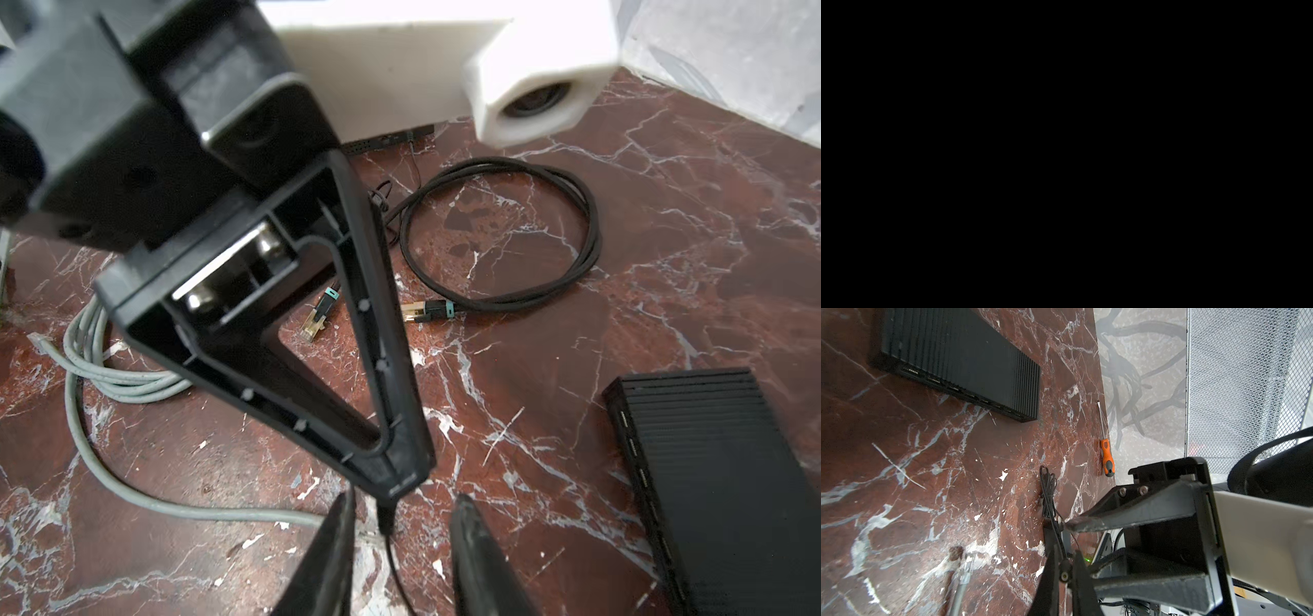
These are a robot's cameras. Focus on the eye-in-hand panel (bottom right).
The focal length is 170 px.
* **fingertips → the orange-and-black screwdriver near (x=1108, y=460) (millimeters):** 401
